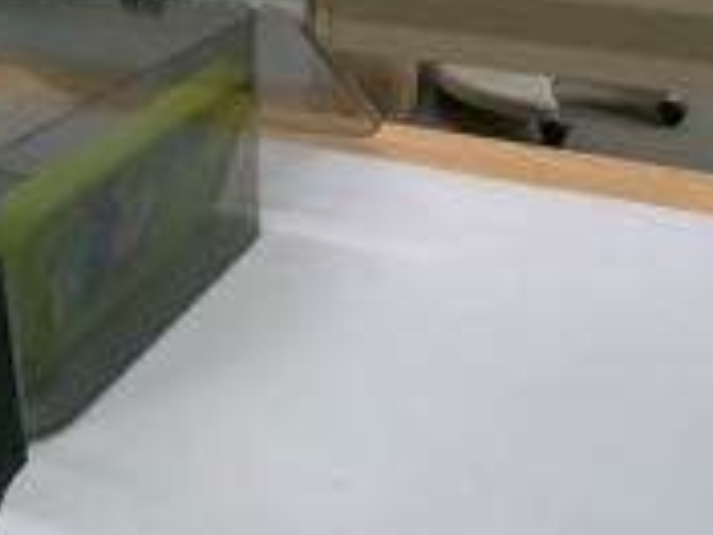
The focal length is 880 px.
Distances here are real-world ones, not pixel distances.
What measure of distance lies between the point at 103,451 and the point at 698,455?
7.19 inches

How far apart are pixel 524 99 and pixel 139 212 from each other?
176.3 cm

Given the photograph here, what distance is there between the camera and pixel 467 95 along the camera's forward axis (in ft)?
6.615

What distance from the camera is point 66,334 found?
26.8cm

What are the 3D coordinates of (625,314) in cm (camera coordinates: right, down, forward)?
(10.3, 1.8, 33.8)

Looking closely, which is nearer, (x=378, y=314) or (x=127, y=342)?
(x=127, y=342)

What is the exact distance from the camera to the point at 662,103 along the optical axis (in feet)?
6.939

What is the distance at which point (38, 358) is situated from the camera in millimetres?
258

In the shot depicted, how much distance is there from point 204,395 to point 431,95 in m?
1.949

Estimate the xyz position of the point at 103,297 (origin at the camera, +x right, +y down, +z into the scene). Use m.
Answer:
(-0.081, 0.010, 0.281)

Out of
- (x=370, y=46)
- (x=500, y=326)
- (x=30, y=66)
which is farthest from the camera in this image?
(x=370, y=46)

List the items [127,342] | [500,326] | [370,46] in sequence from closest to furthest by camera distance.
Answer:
[127,342] < [500,326] < [370,46]

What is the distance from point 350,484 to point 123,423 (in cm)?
7.7

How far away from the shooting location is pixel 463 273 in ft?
1.192

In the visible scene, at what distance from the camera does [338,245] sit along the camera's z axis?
1.255ft

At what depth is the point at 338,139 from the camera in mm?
512

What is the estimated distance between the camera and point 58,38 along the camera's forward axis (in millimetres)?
396

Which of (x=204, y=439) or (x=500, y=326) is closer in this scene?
(x=204, y=439)

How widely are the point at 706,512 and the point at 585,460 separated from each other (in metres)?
0.036

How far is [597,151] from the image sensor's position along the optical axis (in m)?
1.934

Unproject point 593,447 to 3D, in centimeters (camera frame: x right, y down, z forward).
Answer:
(7.3, 5.6, 27.5)

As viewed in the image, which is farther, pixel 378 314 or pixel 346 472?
pixel 378 314
